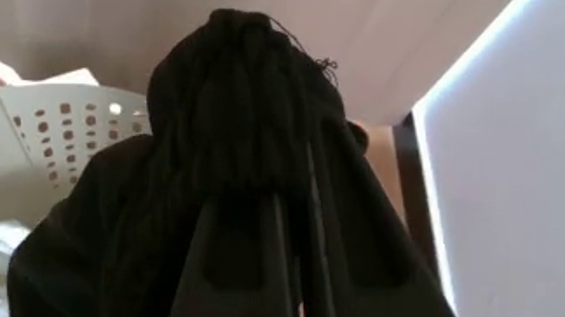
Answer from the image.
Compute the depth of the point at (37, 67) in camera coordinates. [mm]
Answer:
1049 millimeters
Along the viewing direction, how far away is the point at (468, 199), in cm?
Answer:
103.3 centimeters
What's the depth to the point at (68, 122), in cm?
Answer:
80.6 centimeters
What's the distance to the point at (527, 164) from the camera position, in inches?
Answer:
35.4 inches
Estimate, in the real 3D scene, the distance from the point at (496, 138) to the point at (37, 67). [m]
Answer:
0.849 meters
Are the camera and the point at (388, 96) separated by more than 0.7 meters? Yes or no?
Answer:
yes
